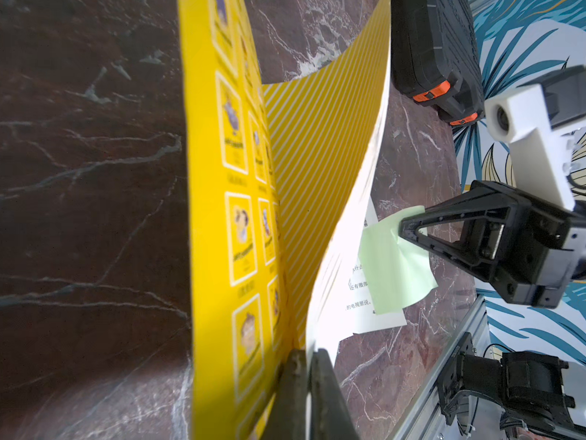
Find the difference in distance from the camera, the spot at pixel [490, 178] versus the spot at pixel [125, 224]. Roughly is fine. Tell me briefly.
Looks like 20 inches.
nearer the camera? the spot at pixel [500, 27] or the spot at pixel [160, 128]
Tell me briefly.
Looks like the spot at pixel [160, 128].
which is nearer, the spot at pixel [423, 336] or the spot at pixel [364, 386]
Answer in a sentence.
That's the spot at pixel [364, 386].
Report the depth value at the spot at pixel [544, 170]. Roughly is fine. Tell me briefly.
Somewhere near 6 inches.
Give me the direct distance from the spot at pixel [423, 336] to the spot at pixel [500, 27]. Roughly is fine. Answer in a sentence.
It's about 30 inches.
